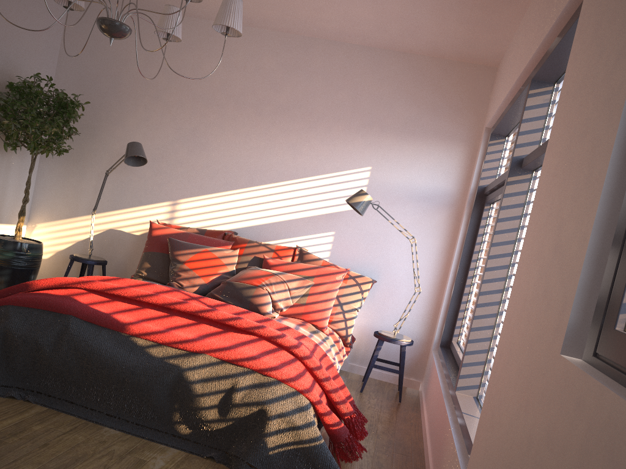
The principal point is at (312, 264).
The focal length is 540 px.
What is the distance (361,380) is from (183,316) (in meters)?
2.10

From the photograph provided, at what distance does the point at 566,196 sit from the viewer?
1.56 meters

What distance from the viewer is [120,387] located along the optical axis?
9.19 ft

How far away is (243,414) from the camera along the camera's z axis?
2.67m

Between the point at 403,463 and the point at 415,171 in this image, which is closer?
the point at 403,463

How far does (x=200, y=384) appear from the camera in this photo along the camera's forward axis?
2.75 meters

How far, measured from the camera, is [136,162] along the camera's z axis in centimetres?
471

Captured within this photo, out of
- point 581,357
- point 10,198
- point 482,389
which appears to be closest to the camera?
point 581,357

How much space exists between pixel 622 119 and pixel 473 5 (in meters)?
2.79

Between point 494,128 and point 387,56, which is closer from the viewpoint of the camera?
point 494,128

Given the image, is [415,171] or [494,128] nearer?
[494,128]

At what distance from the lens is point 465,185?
4.75 m

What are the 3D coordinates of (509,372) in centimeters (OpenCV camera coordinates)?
(63, 35, 174)

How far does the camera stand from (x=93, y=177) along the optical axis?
5347 millimetres

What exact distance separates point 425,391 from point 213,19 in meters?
3.84

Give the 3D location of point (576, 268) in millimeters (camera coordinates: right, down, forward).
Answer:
(641, 10, 1316)

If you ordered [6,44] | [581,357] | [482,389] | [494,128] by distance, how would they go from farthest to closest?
1. [6,44]
2. [494,128]
3. [482,389]
4. [581,357]

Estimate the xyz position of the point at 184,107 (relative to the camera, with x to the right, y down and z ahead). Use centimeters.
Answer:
(-123, -150, 516)

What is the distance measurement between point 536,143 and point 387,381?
2.63m

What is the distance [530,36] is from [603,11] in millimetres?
1604

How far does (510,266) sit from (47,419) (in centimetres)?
257

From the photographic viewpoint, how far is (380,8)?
4.02 metres

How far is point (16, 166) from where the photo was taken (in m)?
5.16
